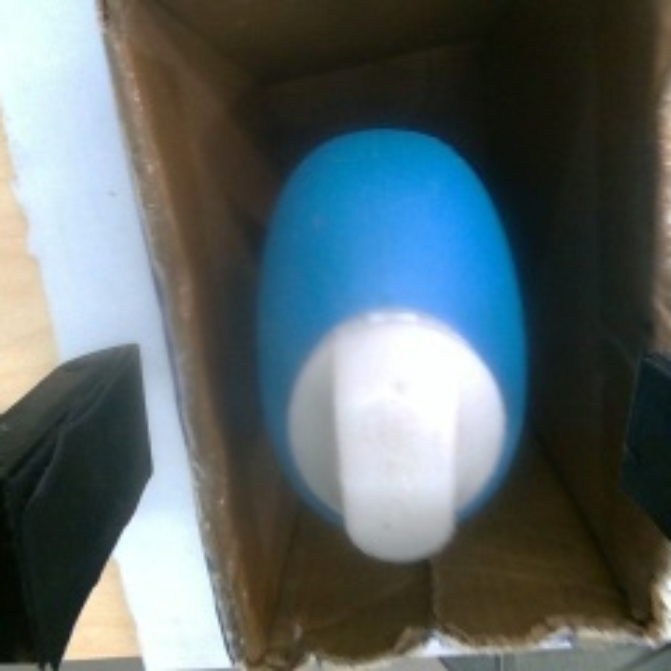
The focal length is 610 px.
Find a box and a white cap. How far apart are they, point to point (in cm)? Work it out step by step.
Box: pixel (535, 79), depth ≈ 17.6 cm
White cap: pixel (395, 412), depth ≈ 8.3 cm
Offset in the image plane ≈ 10.0 cm
Depth offset = 17.6 - 8.3 = 9.3 cm
Straight-line distance = √(offset in the image plane² + depth offset²) = √(10.0² + 9.3²) = 13.7 cm
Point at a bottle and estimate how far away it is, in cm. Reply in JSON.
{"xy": [392, 328], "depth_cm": 9.1}
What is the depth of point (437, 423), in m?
0.082
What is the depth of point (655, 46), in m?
0.105
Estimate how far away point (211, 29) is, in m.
0.156
